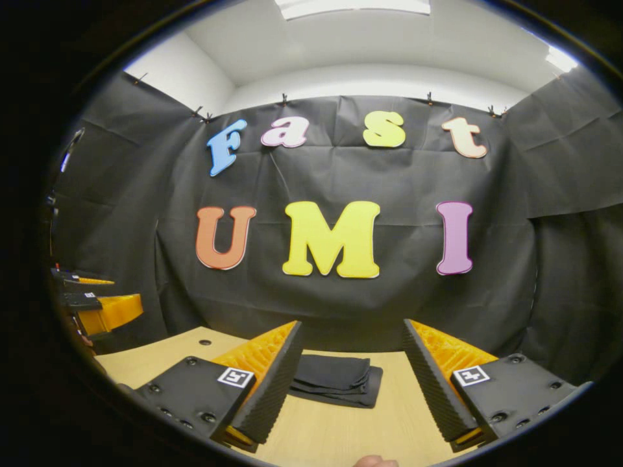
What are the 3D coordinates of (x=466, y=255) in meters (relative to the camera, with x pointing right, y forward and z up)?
(0.541, 0.579, -0.089)

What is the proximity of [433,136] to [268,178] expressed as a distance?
28.30 inches

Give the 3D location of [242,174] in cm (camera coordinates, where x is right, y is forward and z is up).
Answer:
(-30.7, 83.4, 28.6)

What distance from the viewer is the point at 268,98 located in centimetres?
95.3

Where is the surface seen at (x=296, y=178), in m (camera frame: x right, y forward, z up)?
(-0.062, 0.786, 0.240)

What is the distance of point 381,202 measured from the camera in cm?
69.1

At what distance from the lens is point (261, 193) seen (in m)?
0.826

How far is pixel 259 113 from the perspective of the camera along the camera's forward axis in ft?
2.815

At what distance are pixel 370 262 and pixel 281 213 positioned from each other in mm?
392

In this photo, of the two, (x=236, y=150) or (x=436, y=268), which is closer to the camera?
(x=436, y=268)

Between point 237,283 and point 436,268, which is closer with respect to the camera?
point 436,268

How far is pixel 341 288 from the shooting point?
0.684m

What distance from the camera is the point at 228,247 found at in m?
0.814

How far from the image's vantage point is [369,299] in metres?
0.650

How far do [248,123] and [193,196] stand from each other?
1.534 ft

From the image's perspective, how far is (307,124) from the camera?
81.0 centimetres

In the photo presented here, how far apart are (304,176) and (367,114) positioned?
437 mm

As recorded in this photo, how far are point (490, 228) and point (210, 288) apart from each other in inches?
46.07

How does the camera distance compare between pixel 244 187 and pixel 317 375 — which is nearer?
pixel 317 375

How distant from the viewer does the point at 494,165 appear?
23.01 inches

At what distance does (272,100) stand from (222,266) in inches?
39.85
